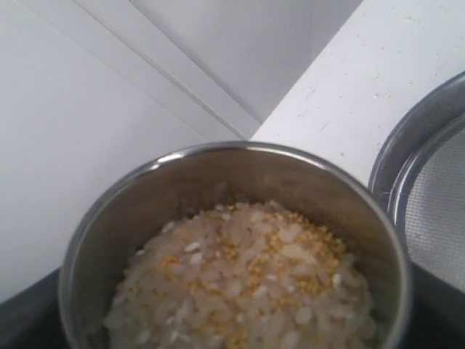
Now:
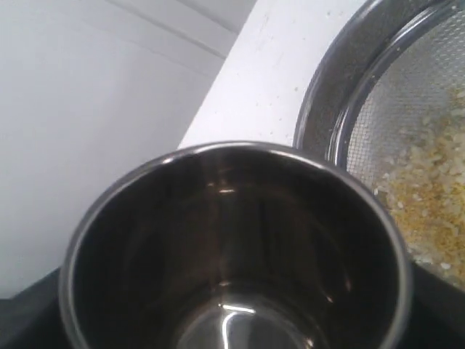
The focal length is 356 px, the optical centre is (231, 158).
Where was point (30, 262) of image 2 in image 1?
out of view
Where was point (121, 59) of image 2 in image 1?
[134, 109]
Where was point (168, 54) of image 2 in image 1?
[178, 111]
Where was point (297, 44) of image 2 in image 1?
[344, 116]
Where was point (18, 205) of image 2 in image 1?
out of view
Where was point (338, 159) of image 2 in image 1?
[397, 220]
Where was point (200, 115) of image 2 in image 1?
hidden
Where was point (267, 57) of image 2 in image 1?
[313, 123]
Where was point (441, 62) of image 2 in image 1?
out of view
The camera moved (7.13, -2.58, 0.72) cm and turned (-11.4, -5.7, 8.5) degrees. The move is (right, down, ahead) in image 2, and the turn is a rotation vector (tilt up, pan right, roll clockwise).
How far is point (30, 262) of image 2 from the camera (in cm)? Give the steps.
Same point in image 1: out of view, so can't triangulate
Depth by eye ≈ 89.0 cm
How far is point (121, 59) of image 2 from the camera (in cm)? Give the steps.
Same point in image 1: (134, 109)
Lens distortion: small
With the camera's turn undone = (134, 109) rotated by (11.4, 5.7, -8.5) degrees = (156, 49)
Disparity in x = 156 - 121 = 35 px
Pixels from centre = 156 - 231 = -75 px
Depth = (focal length × move right - pixels from centre × move ahead) / disparity = (356 × 7.13 - (-75) × 0.72) / 35 = (2538.28 - (-54)) / 35 = 2592.28 / 35 = 74.1 cm
